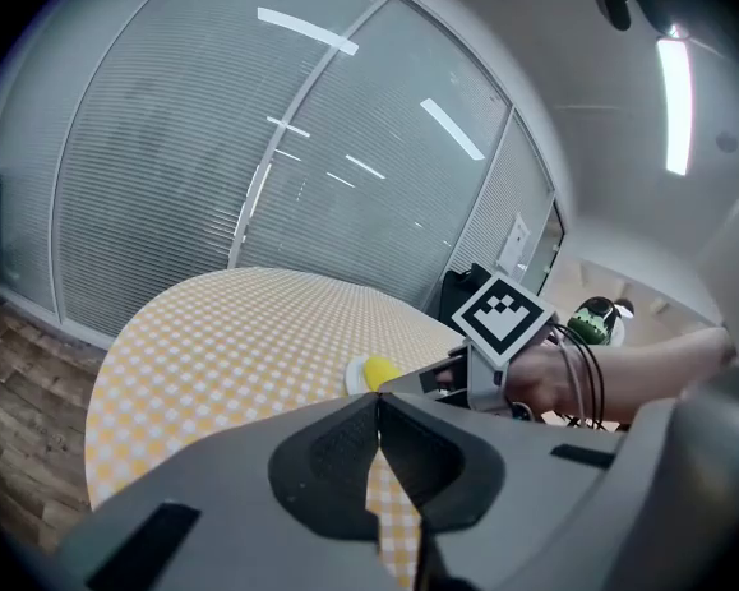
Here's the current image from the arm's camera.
**Question:** what is distance of the corn cob at 379,372 to the camera
No need to be exact.
**Answer:** about 0.25 meters

**Question:** Need to know the nearer one: point 295,300 or point 218,156.
**Answer:** point 295,300

**Question:** How far off is point 481,305 from whoever took this picture? No need to be exact.
**Answer:** about 0.16 meters

